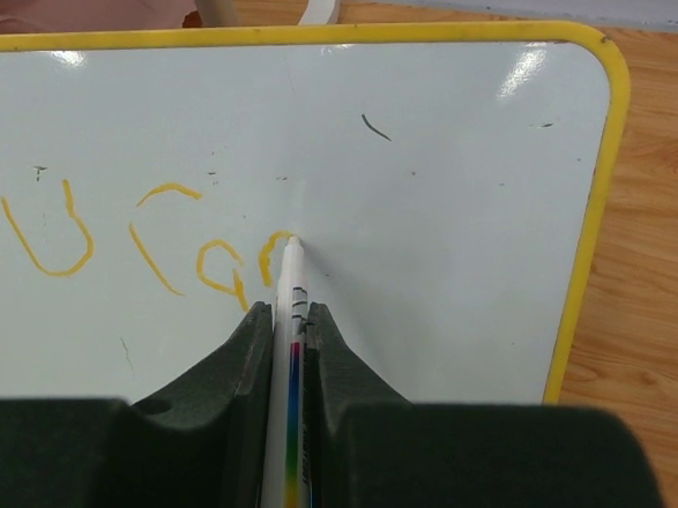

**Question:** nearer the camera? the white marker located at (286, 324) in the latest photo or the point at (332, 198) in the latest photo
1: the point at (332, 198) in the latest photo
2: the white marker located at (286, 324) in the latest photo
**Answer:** 2

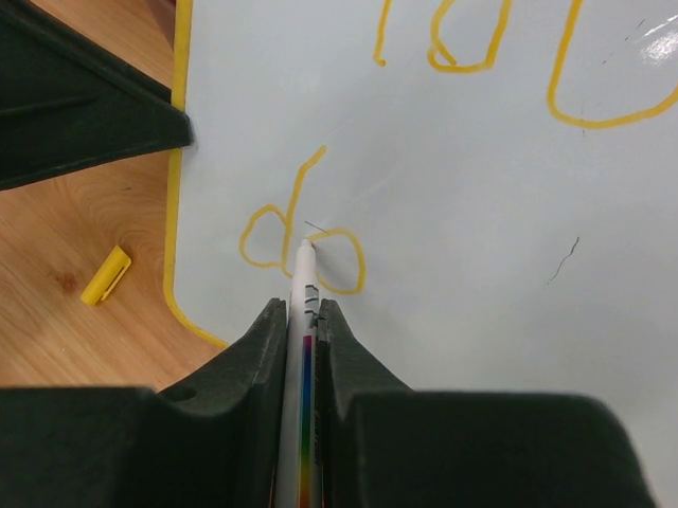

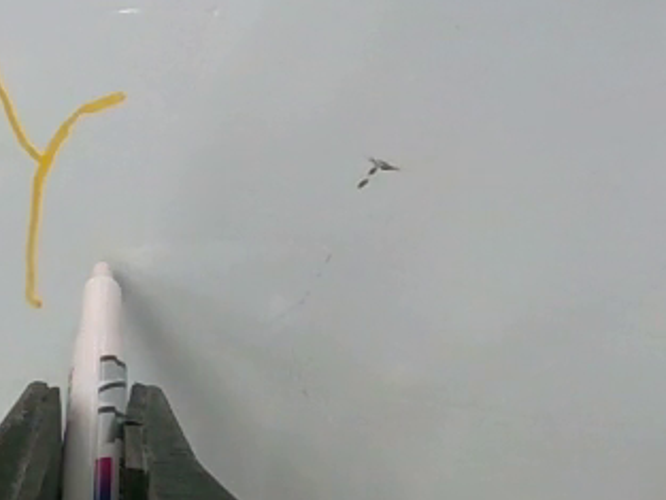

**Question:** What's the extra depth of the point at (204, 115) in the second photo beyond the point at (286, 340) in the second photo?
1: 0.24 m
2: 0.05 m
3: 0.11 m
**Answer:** 2

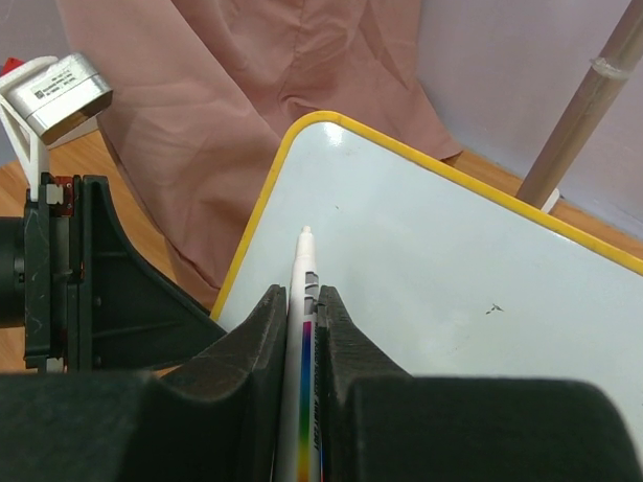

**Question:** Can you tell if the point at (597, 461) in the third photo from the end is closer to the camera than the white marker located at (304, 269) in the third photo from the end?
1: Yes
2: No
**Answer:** 1

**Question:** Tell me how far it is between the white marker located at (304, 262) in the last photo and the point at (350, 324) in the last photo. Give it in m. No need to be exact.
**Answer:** 0.05 m

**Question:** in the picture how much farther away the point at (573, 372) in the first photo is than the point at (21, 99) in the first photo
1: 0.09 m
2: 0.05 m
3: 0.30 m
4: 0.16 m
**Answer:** 4

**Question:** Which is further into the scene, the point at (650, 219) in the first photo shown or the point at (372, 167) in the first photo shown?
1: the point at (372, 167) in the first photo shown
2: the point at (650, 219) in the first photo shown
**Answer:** 2

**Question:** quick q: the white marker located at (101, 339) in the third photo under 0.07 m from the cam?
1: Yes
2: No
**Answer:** 2

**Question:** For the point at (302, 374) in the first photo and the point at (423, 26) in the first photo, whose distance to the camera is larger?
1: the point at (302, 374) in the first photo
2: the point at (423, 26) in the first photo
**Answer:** 2

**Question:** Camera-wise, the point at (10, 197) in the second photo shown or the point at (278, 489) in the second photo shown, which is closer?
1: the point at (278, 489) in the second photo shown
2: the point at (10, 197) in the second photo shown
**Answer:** 1

